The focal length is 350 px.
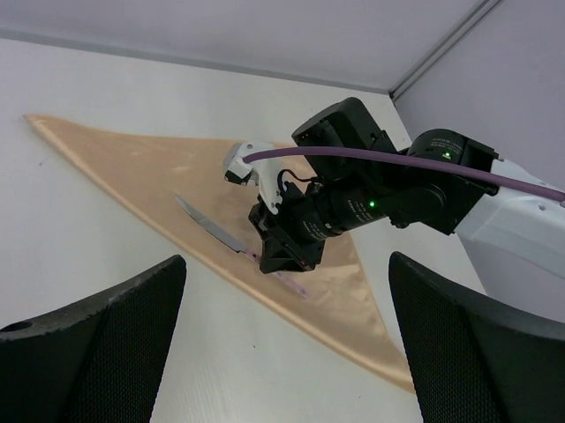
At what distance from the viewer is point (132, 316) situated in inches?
3.88

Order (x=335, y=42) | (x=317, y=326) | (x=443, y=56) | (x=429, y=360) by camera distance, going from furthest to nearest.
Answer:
1. (x=443, y=56)
2. (x=335, y=42)
3. (x=317, y=326)
4. (x=429, y=360)

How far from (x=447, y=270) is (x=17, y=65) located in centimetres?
81.2

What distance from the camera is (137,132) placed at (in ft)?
1.673

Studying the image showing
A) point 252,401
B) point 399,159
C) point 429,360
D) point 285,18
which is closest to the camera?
point 429,360

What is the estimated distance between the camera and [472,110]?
804 millimetres

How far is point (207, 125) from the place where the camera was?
22.83 inches

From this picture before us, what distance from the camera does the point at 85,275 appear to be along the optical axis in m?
0.399

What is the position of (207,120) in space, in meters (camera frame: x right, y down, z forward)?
(-0.136, -0.158, 0.583)

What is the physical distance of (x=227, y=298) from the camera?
1.536 ft

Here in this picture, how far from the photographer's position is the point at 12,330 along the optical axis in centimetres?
6.5

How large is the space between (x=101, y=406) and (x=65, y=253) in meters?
0.380

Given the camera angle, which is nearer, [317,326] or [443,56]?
[317,326]

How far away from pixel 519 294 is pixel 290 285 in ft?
1.841

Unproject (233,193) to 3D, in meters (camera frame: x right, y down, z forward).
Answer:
(-0.085, -0.032, 0.544)

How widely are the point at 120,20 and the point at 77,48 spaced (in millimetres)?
80

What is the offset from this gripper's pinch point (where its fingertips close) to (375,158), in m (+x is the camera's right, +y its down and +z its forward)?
(0.074, -0.064, 0.134)

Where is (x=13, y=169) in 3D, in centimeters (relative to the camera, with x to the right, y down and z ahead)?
(-32.8, -5.3, 41.0)

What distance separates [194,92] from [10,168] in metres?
0.298

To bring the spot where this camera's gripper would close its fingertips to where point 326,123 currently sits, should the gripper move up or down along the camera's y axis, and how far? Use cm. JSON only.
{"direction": "up", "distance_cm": 9.7}

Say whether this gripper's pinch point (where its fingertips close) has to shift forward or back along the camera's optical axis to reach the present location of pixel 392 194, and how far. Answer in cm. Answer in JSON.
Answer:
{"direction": "forward", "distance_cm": 14.7}

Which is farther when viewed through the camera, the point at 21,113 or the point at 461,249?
the point at 461,249

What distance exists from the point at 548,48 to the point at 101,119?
32.41 inches

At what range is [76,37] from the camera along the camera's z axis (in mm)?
536

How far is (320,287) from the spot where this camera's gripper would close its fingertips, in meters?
0.415

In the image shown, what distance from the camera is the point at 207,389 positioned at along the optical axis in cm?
40.9

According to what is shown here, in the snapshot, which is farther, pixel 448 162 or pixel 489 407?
pixel 448 162
